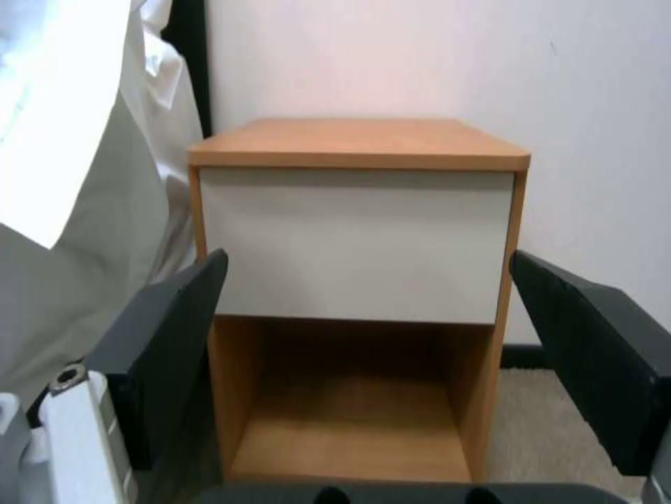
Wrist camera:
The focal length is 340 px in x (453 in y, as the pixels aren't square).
The z-distance from the camera to point (640, 131) is 64.6 cm.
Between point (60, 313) and point (425, 189), the lens is nearest to point (60, 313).
Looking through the camera, point (384, 130) is about 52.6 cm away.
The camera is separated from point (368, 194) by 39.3 cm.
From the lens, point (462, 147) is about 38.6 cm away.
